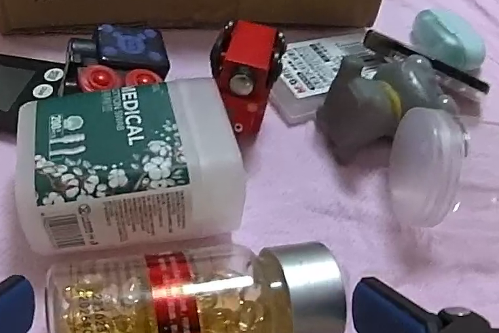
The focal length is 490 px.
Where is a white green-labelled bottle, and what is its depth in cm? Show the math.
Position in the image: (128, 164)
Edges: (15, 185), (241, 153)
Size in the image = √((241 − 15)² + (185 − 153)²) = 228 px
True size ≈ 8.2 cm
Depth = focal length × true size / size in the image = 490 × 8.2 / 228 = 17.6 cm
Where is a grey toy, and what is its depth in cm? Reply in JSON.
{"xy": [377, 105], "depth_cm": 21.4}
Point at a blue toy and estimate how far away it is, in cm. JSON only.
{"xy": [128, 46], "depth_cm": 23.2}
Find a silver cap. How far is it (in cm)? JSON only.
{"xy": [314, 299], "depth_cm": 14.1}
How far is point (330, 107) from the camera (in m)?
0.235
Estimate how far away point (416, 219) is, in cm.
19.7
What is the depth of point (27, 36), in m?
0.286
